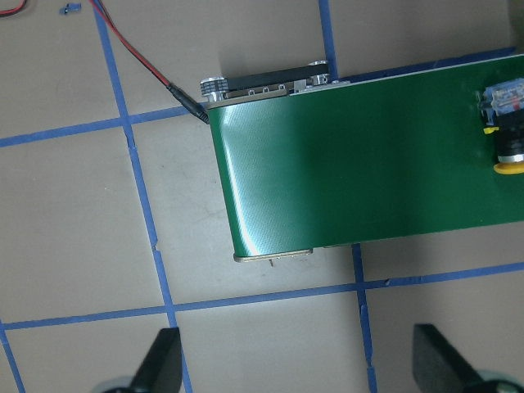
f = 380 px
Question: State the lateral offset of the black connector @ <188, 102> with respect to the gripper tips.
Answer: Just about 9.8 cm to the left.

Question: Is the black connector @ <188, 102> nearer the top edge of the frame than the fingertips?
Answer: Yes.

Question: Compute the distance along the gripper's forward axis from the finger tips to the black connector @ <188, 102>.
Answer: Around 27.6 cm forward.

